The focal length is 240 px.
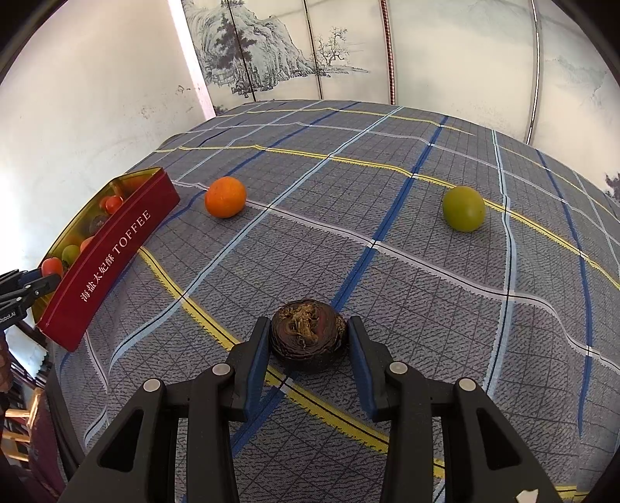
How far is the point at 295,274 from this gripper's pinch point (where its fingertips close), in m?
0.042

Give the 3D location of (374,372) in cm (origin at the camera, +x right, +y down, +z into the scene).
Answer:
(2.2, 3.7, 7.3)

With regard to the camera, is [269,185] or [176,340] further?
[269,185]

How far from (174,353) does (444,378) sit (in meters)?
0.162

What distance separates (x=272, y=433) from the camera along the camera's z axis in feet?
0.310

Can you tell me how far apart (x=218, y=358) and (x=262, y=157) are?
0.864 feet

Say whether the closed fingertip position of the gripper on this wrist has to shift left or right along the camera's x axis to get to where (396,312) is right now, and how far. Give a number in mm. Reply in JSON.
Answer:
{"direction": "right", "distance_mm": 50}

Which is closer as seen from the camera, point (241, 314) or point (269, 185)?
point (241, 314)

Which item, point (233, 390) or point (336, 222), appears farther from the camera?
point (336, 222)

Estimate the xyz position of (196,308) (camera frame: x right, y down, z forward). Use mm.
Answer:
(-78, 32, 152)

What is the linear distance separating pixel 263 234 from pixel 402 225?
111 mm

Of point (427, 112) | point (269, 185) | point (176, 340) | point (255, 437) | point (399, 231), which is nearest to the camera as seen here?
point (255, 437)

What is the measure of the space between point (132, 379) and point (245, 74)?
1599 millimetres

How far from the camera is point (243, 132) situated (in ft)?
1.333

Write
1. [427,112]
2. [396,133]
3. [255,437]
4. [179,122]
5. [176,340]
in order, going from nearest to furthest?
[255,437] < [176,340] < [396,133] < [427,112] < [179,122]

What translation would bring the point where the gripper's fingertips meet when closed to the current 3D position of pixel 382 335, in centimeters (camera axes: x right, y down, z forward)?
(3.9, 0.3, -0.8)

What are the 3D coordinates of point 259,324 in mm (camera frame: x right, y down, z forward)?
(-23, 29, 109)

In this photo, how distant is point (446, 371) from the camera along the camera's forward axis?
101mm

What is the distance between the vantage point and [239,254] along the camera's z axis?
18.0 cm

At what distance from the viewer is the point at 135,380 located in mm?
115

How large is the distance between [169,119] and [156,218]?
67.05 inches

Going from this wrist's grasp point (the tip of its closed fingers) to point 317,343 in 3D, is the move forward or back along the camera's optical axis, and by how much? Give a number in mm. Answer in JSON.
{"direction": "back", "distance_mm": 31}

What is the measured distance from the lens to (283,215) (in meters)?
0.203

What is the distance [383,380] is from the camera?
6.9 centimetres

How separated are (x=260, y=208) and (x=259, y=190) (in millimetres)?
34

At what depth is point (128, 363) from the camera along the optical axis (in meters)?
0.123

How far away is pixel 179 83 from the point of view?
1.203m
